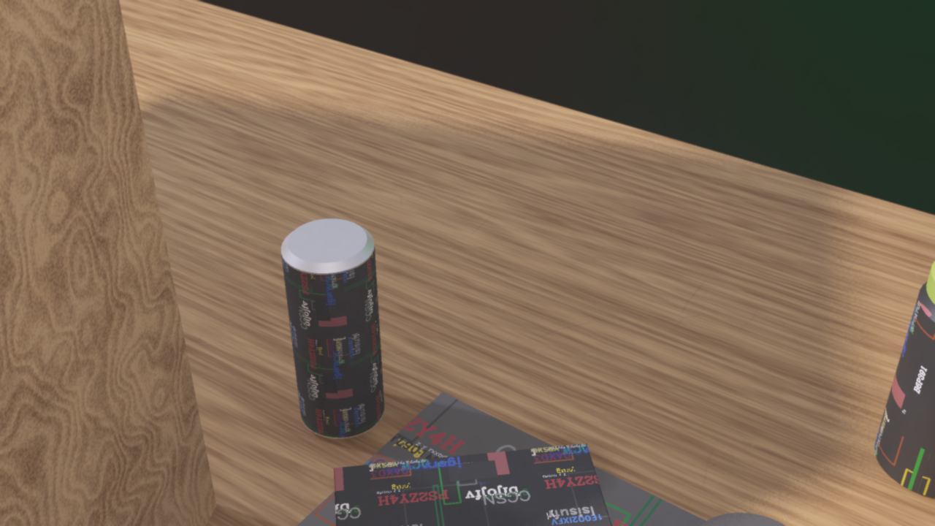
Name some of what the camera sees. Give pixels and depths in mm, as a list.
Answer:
- can (334, 326): 631 mm

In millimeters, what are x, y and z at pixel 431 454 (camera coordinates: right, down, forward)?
(-22, 116, 674)

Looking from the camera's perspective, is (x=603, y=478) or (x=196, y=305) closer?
(x=603, y=478)

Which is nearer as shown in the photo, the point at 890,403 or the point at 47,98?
the point at 47,98

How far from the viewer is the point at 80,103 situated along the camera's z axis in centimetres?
44.4

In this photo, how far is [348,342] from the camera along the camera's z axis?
64.0 cm

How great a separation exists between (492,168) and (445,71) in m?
1.817

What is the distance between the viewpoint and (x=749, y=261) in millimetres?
842

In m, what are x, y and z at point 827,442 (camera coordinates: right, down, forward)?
(0.222, 0.111, 0.684)

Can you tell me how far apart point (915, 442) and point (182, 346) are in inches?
16.09

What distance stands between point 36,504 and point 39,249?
0.107 meters

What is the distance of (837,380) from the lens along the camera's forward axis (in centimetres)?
73.1

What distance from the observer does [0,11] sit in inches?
15.23

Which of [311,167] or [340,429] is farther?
[311,167]

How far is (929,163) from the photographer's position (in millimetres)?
2358

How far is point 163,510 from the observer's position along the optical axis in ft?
1.872

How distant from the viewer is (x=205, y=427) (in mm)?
695

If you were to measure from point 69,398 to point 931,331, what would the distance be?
43.5cm
